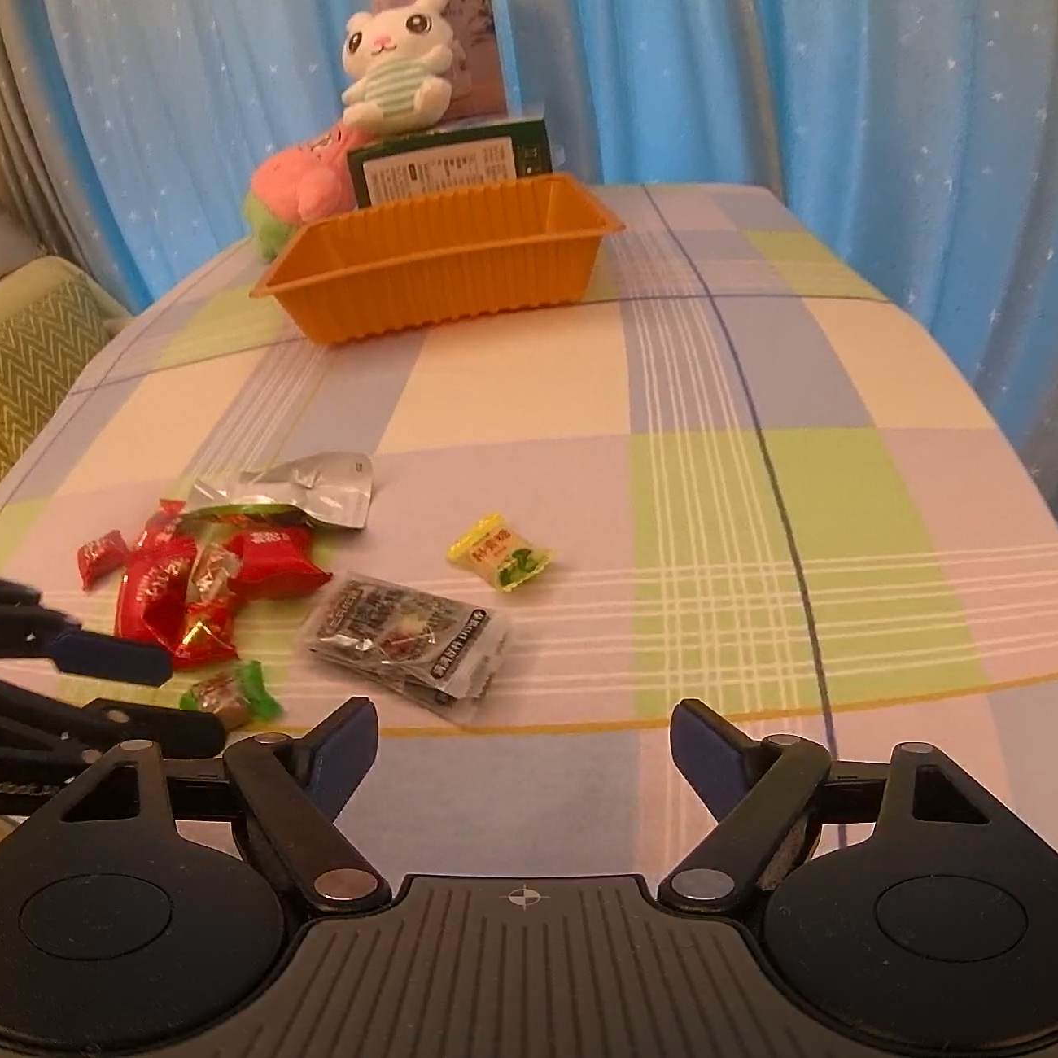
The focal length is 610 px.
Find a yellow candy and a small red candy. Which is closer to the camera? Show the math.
Yellow candy: at (491, 548), depth ≈ 27.0 cm
Small red candy: at (102, 556), depth ≈ 30.3 cm
Comparison: 27.0 < 30.3
Closer: yellow candy
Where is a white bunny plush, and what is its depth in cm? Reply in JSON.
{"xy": [400, 49], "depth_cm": 44.9}
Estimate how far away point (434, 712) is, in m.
0.23
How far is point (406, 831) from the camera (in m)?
0.20
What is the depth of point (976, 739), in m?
0.18
